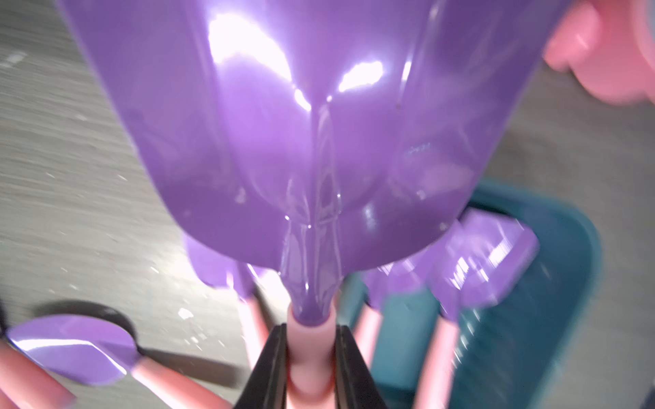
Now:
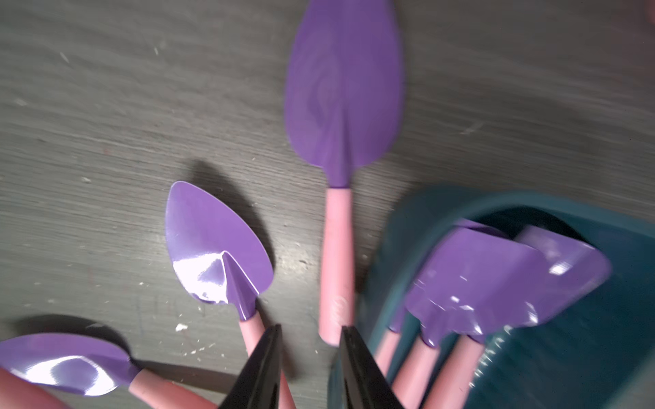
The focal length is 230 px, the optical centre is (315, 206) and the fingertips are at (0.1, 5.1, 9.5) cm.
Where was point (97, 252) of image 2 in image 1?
[121, 241]
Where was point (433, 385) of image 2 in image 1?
[422, 370]
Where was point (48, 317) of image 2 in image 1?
[69, 303]
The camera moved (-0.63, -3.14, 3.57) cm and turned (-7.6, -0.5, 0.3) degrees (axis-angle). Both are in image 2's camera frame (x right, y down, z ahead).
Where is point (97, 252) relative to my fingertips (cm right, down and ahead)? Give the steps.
In image 1: (121, 241)
Lens distortion: small
With the camera's turn undone = (121, 241) rotated by (7.6, 0.5, -0.3) degrees = (127, 211)
Parallax in y = 211 - 252 = -41 px
Pixels from centre = 211 - 206 = 5 px
Depth = (focal length × move down - pixels from centre × move ahead) / parallax = (230 × (-3.14) - 5 × 3.57) / (-41) = (-722.2 - 17.85) / (-41) = -740.05 / (-41) = 18.0 cm
Right of the camera ≈ -17.1 cm
Down from the camera ≈ 3.4 cm
Offset = (right, down, depth) - fingertips = (-17.1, 3.4, 18.0) - (0.1, 5.1, 9.5) = (-17.2, -1.7, 8.5) cm
Between the fingers? no
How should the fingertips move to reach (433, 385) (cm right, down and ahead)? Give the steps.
In image 1: (422, 370)
Lens distortion: small
With the camera's turn undone = (422, 370) rotated by (7.6, 0.5, -0.3) degrees = (417, 328)
Parallax in y = 328 - 385 = -57 px
Pixels from centre = 328 - 206 = 122 px
Depth = (focal length × move down - pixels from centre × move ahead) / parallax = (230 × (-3.14) - 122 × 3.57) / (-57) = (-722.2 - 435.54) / (-57) = -1157.74 / (-57) = 20.3 cm
Right of the camera ≈ 10.4 cm
Down from the camera ≈ 14.8 cm
Offset = (right, down, depth) - fingertips = (10.4, 14.8, 20.3) - (0.1, 5.1, 9.5) = (10.3, 9.7, 10.8) cm
Between the fingers? no
